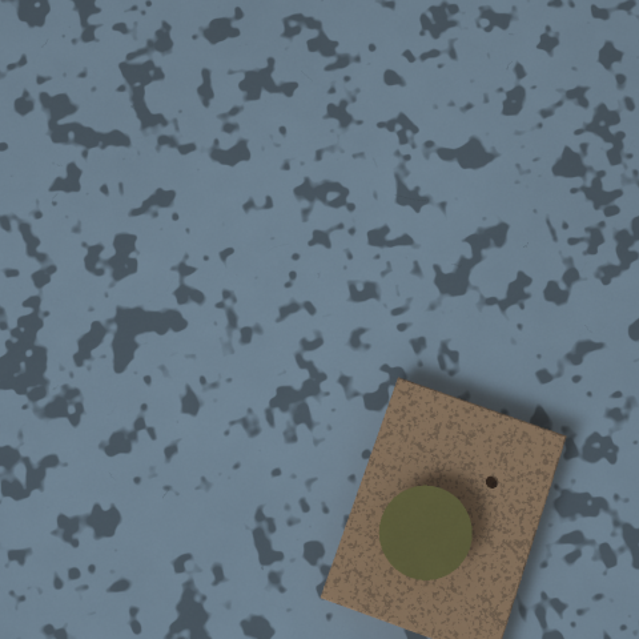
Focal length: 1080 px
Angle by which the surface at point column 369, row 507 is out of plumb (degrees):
90
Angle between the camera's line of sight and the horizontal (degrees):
78
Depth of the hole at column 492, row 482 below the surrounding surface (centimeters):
0.5
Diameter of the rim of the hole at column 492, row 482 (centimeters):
0.4
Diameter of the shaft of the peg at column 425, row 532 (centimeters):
2.9
